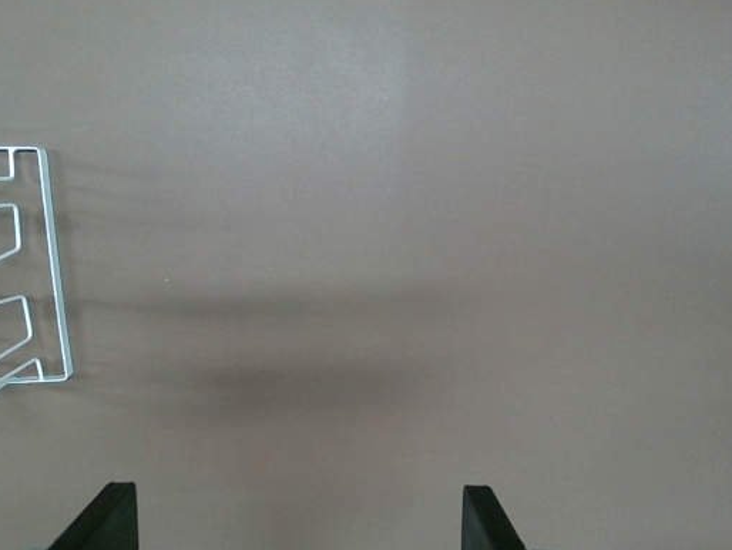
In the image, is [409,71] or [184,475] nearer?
[409,71]

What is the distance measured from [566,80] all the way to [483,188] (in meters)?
0.123

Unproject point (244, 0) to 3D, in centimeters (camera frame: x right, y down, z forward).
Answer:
(-10.7, -23.9, 47.9)

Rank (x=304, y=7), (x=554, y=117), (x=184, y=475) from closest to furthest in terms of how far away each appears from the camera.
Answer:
(x=304, y=7)
(x=554, y=117)
(x=184, y=475)

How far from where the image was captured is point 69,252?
0.505 metres

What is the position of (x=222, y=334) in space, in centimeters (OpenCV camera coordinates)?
(-14.1, 5.8, 53.5)

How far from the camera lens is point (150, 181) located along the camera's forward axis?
19.68 inches

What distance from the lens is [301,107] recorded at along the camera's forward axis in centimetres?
50.1

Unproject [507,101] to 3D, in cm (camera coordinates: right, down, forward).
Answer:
(13.0, -16.0, 51.9)

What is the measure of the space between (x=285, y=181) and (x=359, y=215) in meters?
0.076

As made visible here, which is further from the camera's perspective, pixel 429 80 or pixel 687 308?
pixel 687 308

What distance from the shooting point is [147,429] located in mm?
548

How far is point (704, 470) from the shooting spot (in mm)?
623

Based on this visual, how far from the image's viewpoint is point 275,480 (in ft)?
1.881

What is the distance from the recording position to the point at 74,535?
0.377ft

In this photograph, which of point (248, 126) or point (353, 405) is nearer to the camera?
point (248, 126)

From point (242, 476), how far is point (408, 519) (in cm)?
18.6

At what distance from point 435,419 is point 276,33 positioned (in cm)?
40.4

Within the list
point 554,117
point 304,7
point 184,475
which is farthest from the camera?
point 184,475

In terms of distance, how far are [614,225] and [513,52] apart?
7.65 inches

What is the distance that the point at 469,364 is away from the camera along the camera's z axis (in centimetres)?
56.7

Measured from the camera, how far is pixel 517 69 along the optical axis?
1.686 feet

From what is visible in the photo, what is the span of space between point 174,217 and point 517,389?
15.15 inches
